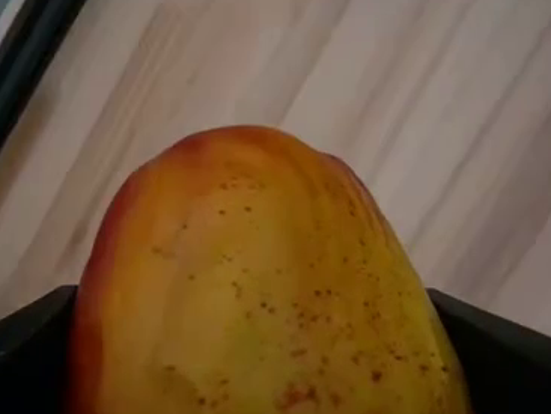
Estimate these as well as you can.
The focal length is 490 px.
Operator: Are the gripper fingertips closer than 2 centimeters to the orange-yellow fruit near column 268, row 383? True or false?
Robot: False
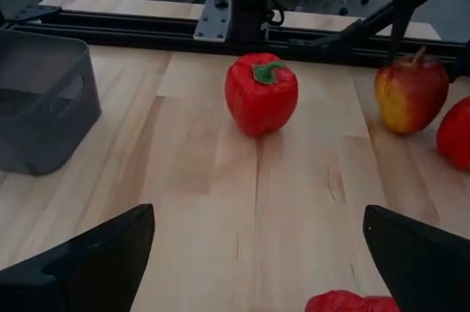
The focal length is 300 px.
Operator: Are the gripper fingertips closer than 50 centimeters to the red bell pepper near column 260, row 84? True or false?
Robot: True
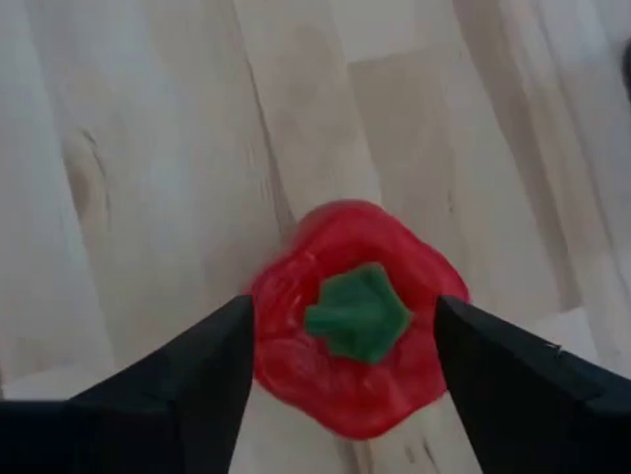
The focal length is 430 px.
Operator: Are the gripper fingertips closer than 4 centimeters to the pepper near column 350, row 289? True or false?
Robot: True
